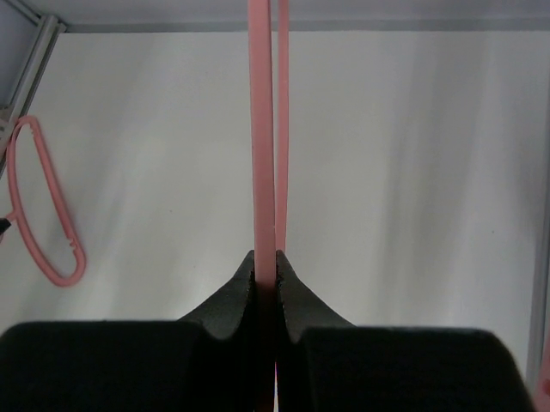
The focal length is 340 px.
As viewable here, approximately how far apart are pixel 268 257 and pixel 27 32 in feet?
3.250

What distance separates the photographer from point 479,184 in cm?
46.3

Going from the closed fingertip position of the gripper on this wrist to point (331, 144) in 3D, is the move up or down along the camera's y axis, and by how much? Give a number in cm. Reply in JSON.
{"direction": "up", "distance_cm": 12.2}

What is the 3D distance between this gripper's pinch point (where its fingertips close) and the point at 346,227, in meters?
0.364

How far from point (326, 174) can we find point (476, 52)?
0.974ft

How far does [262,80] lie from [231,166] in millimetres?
482

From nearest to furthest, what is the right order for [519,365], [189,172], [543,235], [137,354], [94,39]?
[137,354], [519,365], [543,235], [189,172], [94,39]

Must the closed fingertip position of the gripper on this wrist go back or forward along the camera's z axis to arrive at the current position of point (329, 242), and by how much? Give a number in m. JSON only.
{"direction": "forward", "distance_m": 0.349}

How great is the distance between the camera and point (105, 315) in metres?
0.570

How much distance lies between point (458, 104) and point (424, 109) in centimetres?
4.9

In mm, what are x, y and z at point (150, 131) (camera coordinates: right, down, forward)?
(-237, -147, 640)

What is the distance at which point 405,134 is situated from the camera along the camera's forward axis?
50.9 cm

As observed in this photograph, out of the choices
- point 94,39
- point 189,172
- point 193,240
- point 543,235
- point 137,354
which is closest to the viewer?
point 137,354

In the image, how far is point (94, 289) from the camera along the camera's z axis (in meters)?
0.584

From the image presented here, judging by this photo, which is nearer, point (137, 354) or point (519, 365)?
point (137, 354)

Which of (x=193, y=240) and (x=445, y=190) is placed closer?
(x=445, y=190)

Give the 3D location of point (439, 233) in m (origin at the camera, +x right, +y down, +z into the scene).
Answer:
(0.226, 0.034, 0.461)

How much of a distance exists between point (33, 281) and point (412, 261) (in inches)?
26.16

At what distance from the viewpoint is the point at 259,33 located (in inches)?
3.83

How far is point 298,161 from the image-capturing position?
1.782 feet

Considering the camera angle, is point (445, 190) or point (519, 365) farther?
point (445, 190)

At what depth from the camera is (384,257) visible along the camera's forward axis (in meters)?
0.472

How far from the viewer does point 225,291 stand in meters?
0.095

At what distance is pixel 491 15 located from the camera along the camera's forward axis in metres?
0.515

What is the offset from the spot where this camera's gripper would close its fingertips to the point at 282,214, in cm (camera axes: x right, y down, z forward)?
(1.5, -1.2, 38.0)

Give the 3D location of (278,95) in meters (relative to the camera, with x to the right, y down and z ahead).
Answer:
(0.006, -0.185, 0.548)

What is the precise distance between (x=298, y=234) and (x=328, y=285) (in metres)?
0.087
